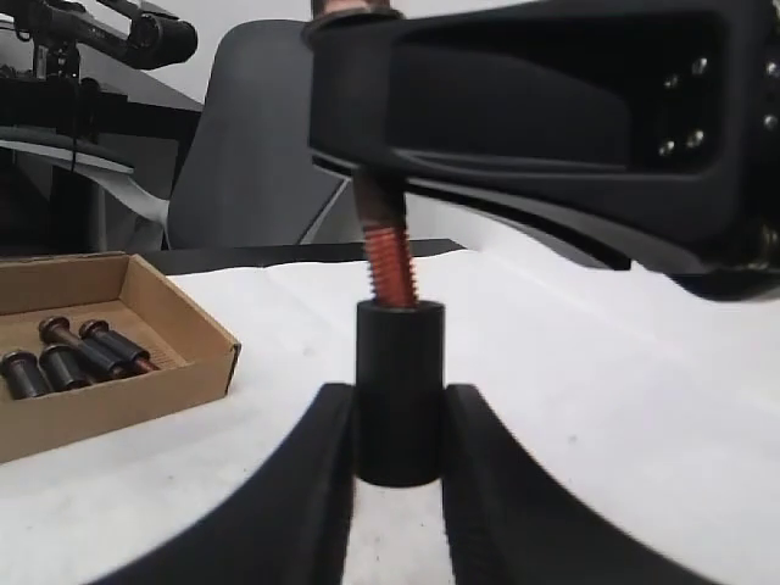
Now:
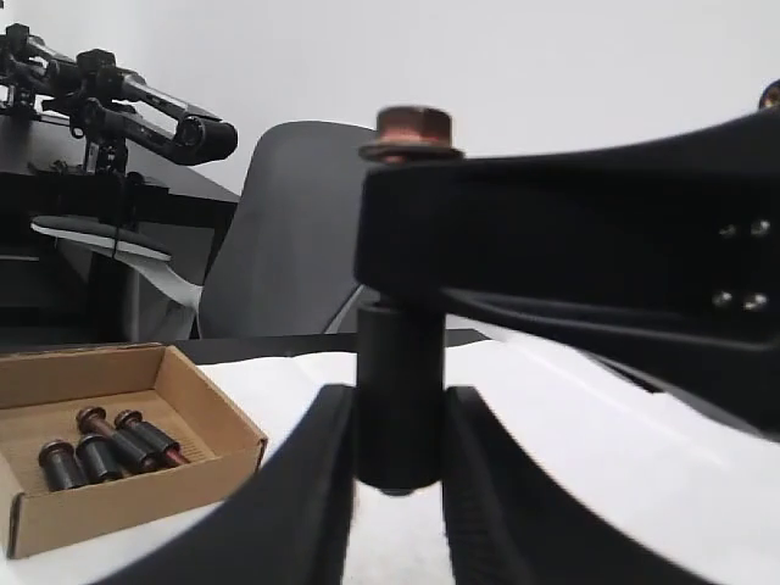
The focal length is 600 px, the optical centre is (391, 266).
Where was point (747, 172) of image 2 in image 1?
moved
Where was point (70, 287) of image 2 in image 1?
[32, 204]
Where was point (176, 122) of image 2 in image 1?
[129, 21]
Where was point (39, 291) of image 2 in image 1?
[0, 209]
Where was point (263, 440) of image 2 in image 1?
[236, 346]
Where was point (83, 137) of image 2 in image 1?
[30, 39]
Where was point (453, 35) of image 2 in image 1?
out of view
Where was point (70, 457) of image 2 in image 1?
[33, 367]
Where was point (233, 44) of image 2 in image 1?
out of view
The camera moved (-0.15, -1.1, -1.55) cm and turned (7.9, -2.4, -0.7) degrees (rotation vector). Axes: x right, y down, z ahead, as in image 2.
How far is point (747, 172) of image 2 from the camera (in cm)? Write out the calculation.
Match in image 1: it moved, so can't triangulate
Estimated depth ~ 9.4 cm
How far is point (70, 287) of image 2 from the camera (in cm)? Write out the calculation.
Match in image 1: (32, 204)
Lens distortion: small
Without the rotation = (32, 204) rotated by (-7.9, 2.4, 0.7) degrees = (67, 283)
Parallax in y = 283 - 287 = -4 px, too small to triangulate
Estimated depth ~ 221.7 cm
